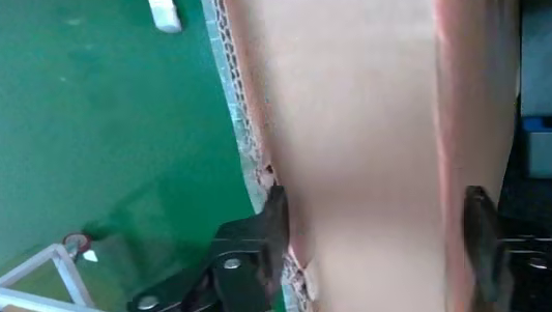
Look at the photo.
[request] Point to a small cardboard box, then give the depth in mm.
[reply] (368, 143), 140 millimetres
